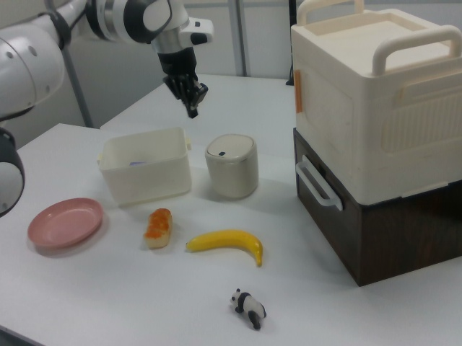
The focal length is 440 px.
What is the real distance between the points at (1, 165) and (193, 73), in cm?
48.1
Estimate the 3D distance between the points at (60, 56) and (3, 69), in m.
0.09
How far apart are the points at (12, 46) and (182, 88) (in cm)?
41.1
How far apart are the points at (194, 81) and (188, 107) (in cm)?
8.1
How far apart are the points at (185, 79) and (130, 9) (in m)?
0.22
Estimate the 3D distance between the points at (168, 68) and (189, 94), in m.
0.08
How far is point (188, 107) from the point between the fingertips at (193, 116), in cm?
3.5
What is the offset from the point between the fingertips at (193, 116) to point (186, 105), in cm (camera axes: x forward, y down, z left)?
-2.7, -2.1, 1.4
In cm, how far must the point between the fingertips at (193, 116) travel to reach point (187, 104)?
4.3
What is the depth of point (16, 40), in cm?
58.1
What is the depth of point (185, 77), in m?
0.92
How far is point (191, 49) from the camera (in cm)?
89.8
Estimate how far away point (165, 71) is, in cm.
91.4
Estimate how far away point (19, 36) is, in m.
0.59
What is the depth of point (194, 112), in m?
1.00
